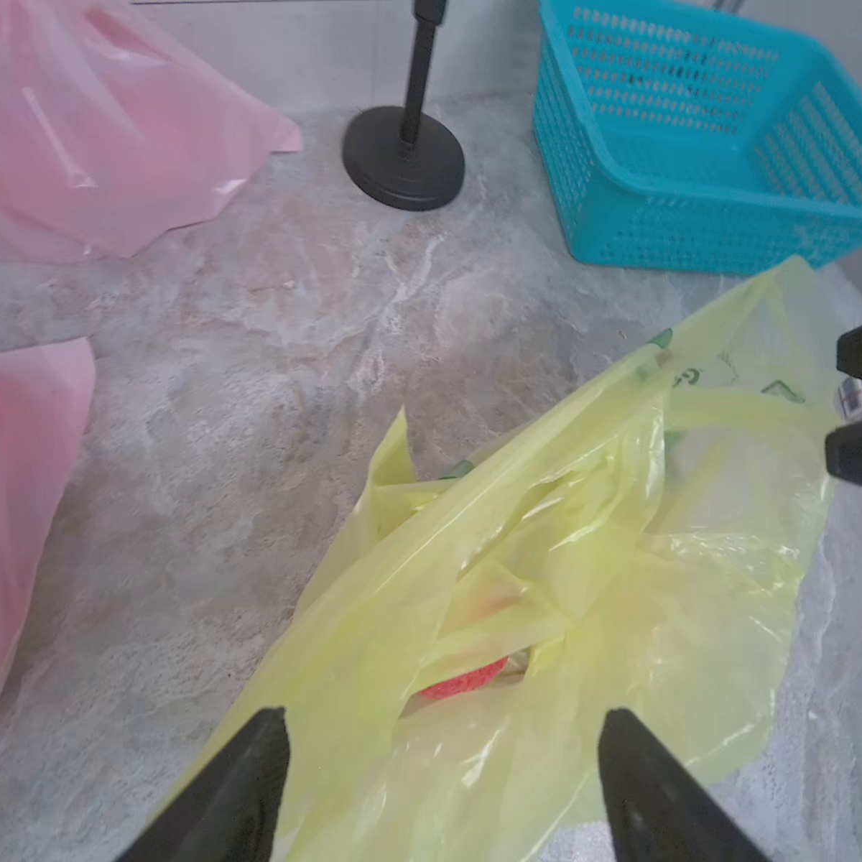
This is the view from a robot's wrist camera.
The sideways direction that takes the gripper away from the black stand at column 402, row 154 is right.
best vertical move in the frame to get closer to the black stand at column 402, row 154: up
